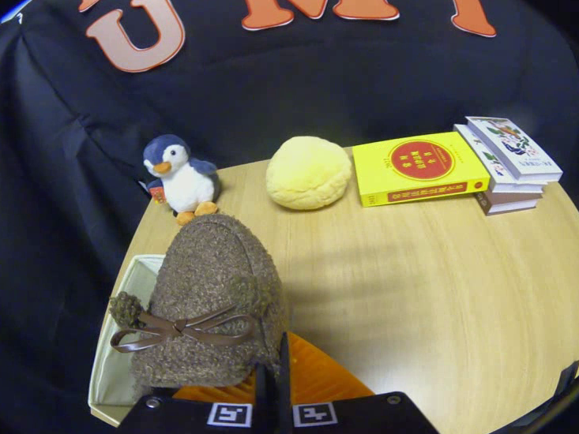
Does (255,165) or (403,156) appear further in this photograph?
(255,165)

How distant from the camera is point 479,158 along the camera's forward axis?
0.45m

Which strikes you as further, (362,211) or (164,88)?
(164,88)

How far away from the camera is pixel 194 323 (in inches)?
4.35

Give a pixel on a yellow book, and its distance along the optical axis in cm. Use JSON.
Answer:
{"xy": [419, 167], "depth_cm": 47.4}

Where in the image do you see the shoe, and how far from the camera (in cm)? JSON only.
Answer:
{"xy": [209, 303], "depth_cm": 12.2}

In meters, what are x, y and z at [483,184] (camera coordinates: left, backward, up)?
(-0.387, -0.406, 0.081)

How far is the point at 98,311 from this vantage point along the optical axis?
0.74m

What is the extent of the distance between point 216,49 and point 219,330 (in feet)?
2.25

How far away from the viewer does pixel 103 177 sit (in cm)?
78.9

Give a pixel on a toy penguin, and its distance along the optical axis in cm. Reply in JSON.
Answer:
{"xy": [181, 177], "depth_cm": 53.0}

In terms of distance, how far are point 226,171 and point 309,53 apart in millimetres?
430

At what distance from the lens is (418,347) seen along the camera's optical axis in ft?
0.99

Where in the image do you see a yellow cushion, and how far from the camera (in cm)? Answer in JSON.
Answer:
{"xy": [308, 171], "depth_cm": 46.0}

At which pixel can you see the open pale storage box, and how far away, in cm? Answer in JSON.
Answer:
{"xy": [115, 383], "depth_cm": 21.3}

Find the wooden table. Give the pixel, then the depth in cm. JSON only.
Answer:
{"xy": [434, 284], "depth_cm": 36.1}

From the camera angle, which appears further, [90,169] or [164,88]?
[90,169]

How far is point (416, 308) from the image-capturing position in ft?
1.13

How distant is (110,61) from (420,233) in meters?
0.97

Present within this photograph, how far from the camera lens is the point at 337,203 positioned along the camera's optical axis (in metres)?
0.53

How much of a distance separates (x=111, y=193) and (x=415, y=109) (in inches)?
42.31

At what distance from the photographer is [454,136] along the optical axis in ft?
1.62

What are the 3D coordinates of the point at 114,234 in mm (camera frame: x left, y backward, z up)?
(693, -858, -72)
